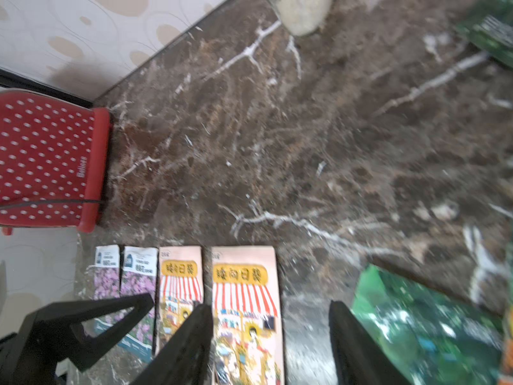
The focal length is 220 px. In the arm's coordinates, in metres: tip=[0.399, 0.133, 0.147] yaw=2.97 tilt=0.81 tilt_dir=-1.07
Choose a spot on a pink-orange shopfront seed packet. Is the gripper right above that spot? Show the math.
Pink-orange shopfront seed packet: at (248, 349)
Where the gripper would land: (348, 266)
Gap right in the image ~ -0.118 m
Gap up in the image ~ -0.101 m
Image right, in the arm's axes = (cos(yaw), sin(yaw)) = (cos(2.97), sin(2.97)) = (-0.985, 0.171)
Image up, in the arm's axes = (-sin(yaw), cos(yaw)) = (-0.171, -0.985)
Move = gap right * image right + gap up * image up = -0.118 * (-0.985, 0.171) + (-0.101) * (-0.171, -0.985) = (0.134, 0.079) m
Goal = tip + move = (0.399, 0.133) + (0.134, 0.079) = (0.533, 0.212) m
Distance to move = sqrt(0.134**2 + 0.079**2) = 0.156 m
Lined up (within 0.02 m)? 0.156 >= 0.02, so no
